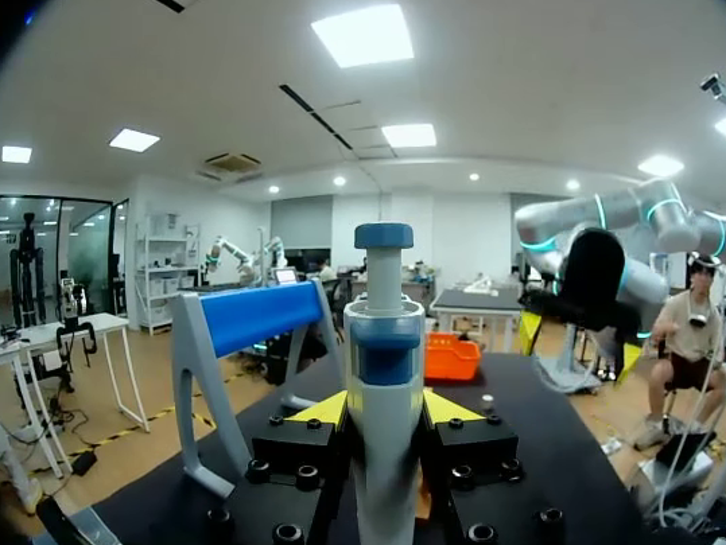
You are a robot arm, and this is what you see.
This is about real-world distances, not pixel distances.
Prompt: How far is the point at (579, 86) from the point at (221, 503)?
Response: approx 305 centimetres

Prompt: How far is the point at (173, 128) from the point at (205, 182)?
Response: approx 230 centimetres

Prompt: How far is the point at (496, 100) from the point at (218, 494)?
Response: approx 309 centimetres

